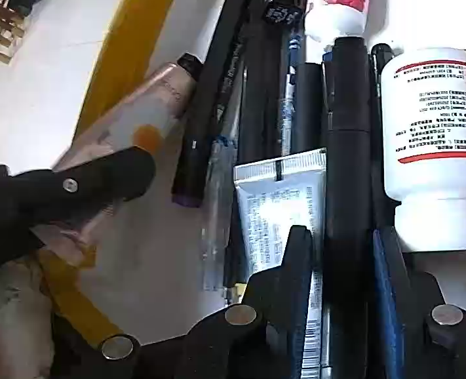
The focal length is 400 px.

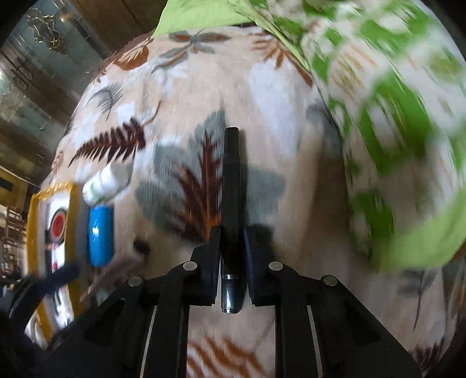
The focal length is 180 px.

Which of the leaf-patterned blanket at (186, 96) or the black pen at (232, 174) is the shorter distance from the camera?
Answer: black pen
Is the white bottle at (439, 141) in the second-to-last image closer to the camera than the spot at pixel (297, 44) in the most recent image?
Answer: yes
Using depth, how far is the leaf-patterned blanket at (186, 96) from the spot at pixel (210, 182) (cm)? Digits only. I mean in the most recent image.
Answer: 11.2
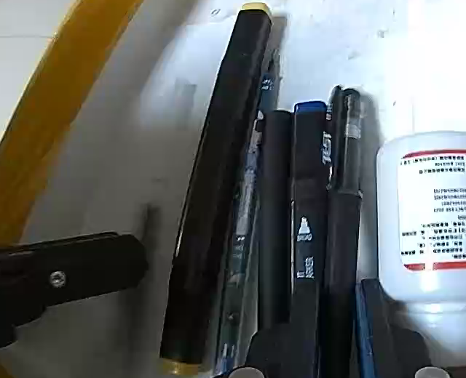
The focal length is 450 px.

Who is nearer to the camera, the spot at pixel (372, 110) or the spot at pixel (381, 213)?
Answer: spot at pixel (381, 213)
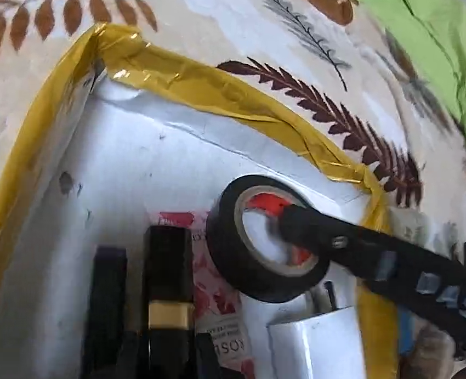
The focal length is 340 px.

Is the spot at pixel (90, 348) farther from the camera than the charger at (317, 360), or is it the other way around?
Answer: charger at (317, 360)
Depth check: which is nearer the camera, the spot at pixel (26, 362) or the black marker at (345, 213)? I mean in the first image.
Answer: black marker at (345, 213)
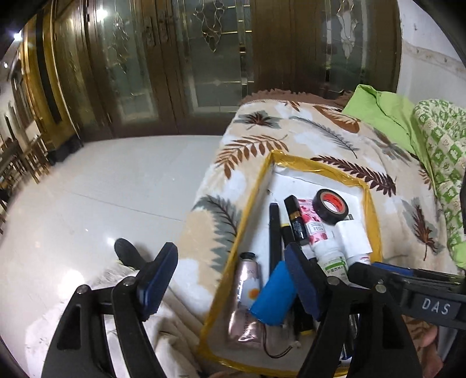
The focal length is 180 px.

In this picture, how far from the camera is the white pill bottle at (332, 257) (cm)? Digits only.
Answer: 16.3
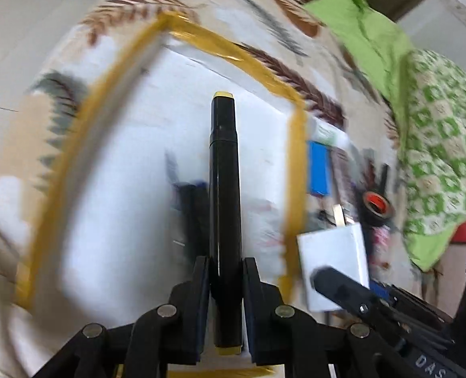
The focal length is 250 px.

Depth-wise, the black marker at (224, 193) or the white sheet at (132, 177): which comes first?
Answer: black marker
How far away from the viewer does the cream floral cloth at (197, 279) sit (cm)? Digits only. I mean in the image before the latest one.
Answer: 20.8
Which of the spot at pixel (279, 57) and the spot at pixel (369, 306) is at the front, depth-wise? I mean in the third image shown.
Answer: spot at pixel (369, 306)
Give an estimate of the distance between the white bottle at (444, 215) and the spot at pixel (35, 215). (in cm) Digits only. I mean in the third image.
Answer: 16.3
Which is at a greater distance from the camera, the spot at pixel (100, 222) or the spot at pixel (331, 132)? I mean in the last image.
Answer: spot at pixel (331, 132)
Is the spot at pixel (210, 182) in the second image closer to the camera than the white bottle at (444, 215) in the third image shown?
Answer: no
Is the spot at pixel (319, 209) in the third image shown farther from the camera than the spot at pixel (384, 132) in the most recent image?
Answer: no
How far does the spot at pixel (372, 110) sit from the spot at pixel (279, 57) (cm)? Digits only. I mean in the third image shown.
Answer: 4.7
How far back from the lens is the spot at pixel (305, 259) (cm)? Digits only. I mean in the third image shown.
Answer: 13.1
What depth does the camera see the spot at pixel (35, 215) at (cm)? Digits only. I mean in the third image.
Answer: 18.5
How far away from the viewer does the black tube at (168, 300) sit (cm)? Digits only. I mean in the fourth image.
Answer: 11.0
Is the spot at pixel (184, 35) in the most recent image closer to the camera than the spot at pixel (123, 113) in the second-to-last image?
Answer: yes
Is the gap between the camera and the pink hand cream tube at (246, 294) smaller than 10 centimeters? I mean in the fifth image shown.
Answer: no
